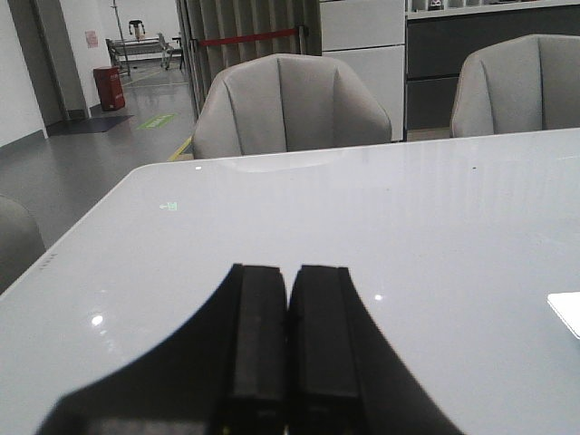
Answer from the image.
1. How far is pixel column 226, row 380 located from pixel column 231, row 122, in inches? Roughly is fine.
43in
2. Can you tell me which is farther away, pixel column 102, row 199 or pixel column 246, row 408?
pixel column 102, row 199
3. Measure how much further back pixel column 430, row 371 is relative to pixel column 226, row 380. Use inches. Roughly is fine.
11in
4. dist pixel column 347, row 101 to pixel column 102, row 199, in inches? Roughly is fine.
25in
